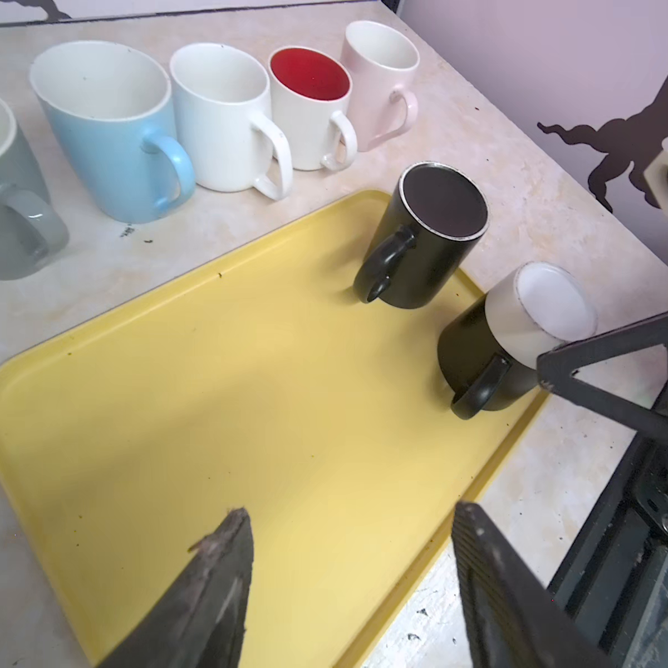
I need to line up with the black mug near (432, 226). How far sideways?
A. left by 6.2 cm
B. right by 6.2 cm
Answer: B. right by 6.2 cm
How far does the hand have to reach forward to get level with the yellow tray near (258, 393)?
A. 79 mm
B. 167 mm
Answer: B. 167 mm
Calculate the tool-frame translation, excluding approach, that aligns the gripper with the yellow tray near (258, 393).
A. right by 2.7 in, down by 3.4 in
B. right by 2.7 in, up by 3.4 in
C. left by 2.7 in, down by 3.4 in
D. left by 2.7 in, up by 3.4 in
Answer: C. left by 2.7 in, down by 3.4 in
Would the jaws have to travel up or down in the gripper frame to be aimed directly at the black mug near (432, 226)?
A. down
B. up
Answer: B. up
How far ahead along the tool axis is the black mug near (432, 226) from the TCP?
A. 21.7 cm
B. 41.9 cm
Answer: A. 21.7 cm
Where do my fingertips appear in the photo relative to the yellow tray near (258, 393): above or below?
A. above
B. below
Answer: B. below
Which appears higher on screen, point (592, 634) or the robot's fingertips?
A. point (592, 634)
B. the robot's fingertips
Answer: B. the robot's fingertips
